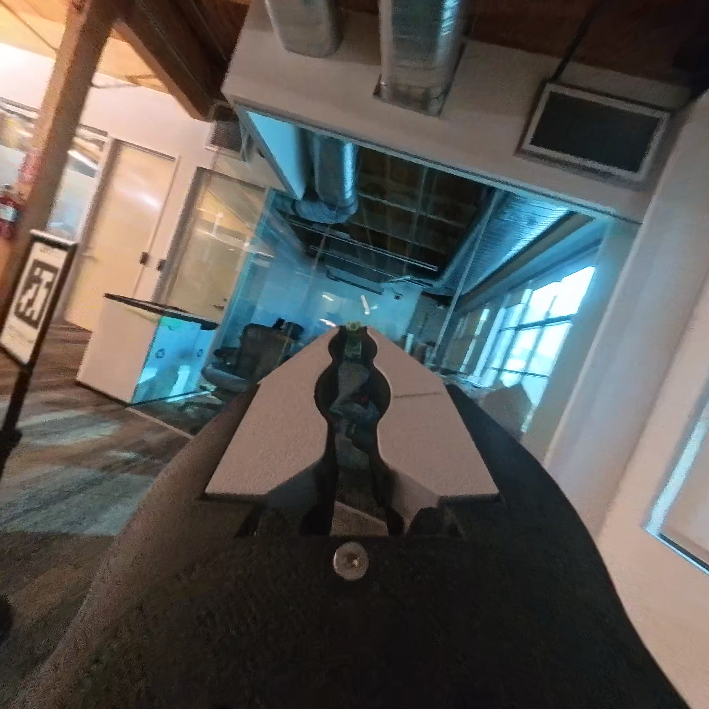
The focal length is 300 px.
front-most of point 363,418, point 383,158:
point 363,418
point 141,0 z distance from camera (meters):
2.45
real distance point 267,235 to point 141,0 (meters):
2.07
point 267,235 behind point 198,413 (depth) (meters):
1.23
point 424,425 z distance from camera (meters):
0.08
